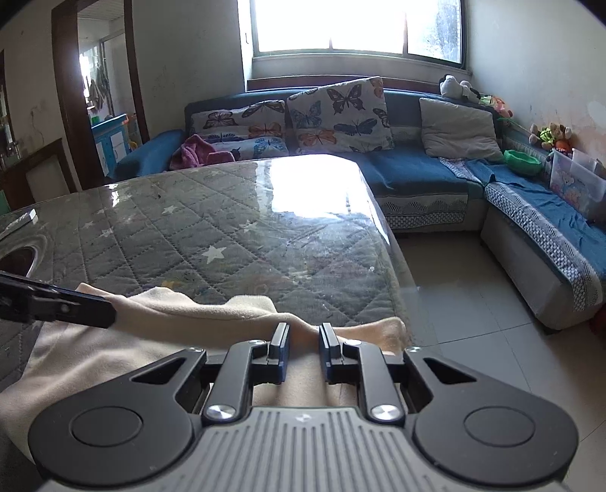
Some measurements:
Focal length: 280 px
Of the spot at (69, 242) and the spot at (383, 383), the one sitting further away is the spot at (69, 242).
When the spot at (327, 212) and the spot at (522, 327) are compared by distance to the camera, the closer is the spot at (327, 212).
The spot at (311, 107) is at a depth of 149.7 cm.
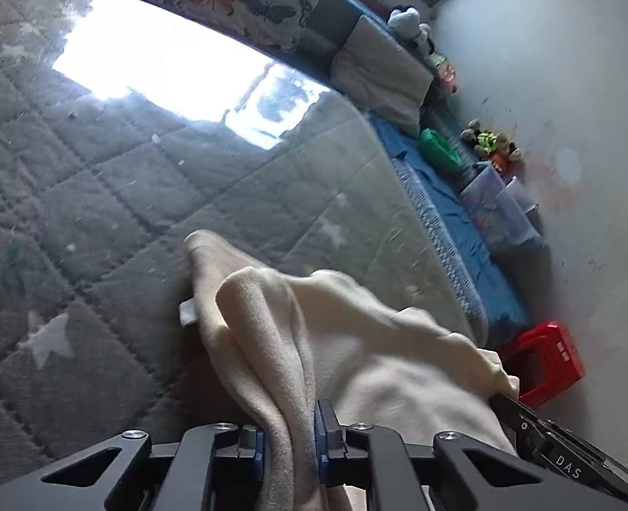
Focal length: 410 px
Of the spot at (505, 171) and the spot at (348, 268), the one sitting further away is the spot at (505, 171).
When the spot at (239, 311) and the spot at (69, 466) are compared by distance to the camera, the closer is the spot at (69, 466).
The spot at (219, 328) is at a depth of 14.8 cm.
